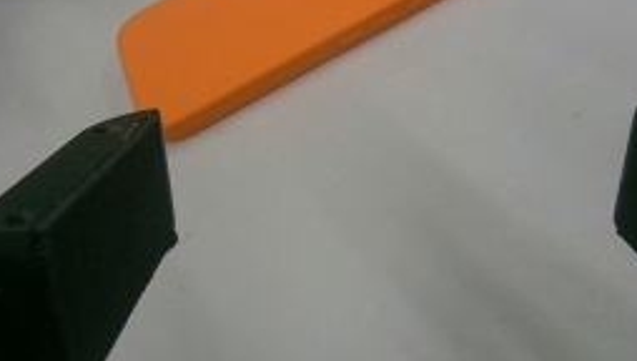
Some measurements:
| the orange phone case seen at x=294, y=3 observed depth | 22.3 cm. |
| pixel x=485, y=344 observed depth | 15.0 cm. |
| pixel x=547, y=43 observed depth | 18.9 cm. |
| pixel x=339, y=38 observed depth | 21.1 cm. |
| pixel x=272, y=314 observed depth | 17.4 cm. |
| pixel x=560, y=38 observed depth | 18.8 cm. |
